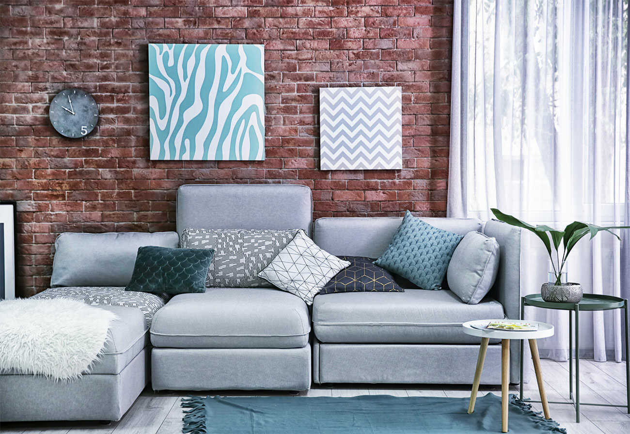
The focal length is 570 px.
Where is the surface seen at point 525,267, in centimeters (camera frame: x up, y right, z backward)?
(-26, 109, -298)

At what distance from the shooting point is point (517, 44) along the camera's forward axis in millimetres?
3615

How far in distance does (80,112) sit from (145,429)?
2.22 meters

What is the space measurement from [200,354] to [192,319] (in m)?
0.18

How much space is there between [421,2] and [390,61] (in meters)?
0.43

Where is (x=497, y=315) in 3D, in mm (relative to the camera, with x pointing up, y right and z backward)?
(-496, 919, -2889)

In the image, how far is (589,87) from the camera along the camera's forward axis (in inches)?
140

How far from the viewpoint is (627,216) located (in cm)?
351

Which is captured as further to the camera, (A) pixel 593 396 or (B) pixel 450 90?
(B) pixel 450 90

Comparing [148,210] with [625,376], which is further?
[148,210]

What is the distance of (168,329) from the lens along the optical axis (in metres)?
2.78

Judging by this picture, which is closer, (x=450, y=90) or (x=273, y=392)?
(x=273, y=392)

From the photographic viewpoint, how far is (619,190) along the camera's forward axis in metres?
3.54

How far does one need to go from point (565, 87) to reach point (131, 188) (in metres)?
2.86

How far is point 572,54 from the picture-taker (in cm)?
358

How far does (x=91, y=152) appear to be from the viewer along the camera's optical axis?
149 inches

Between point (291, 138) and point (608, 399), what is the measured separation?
235 cm

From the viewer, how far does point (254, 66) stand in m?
3.75

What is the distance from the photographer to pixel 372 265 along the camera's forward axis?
3332mm

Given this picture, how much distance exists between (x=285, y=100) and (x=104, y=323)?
1.97 m

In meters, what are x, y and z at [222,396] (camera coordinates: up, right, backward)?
(-0.87, -0.45, -2.79)
